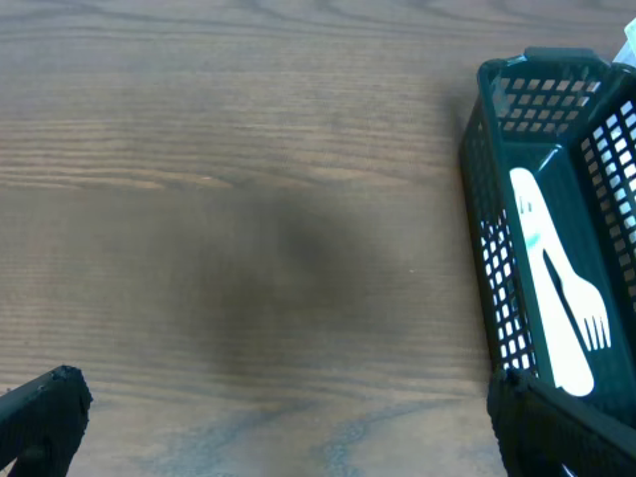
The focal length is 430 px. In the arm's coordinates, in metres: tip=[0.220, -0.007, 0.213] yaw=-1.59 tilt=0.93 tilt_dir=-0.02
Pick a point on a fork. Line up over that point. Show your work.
Fork: pixel (577, 288)
Where the gripper would land: (280, 436)
Gap right in the picture ≈ 0.233 m
Gap up in the picture ≈ 0.107 m
Picture right, in the arm's axes = (cos(yaw), sin(yaw)) = (cos(-1.59), sin(-1.59)) = (-0.019, -1.000)
Picture up, in the arm's axes = (-sin(yaw), cos(yaw)) = (1.000, -0.019)
Move = gap right · picture right + gap up · picture up = 0.233 · (-0.019, -1.000) + 0.107 · (1.000, -0.019) = (0.103, -0.235) m
Goal = tip + move = (0.220, -0.007) + (0.103, -0.235) = (0.323, -0.242) m
Length of the move = √(0.103² + (-0.235)²) = 0.257 m
Lined up before moving (within 0.02 m)? 0.257 ≥ 0.02, so no
